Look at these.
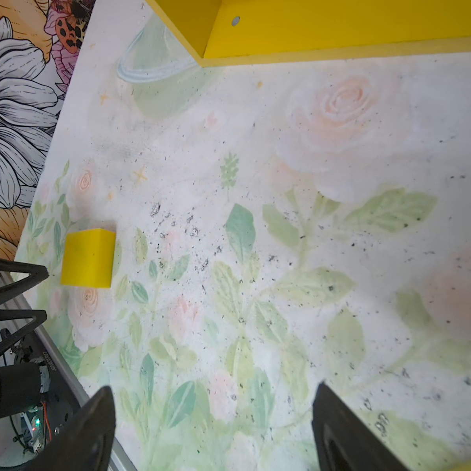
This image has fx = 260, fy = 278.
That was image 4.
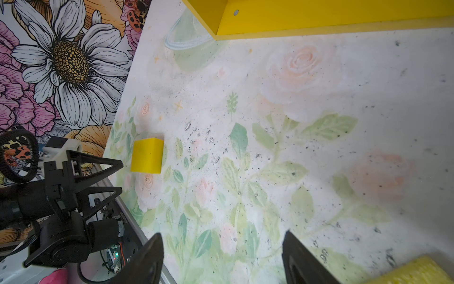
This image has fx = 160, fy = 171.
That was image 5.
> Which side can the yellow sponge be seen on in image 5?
Left
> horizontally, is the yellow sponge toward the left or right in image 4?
Left
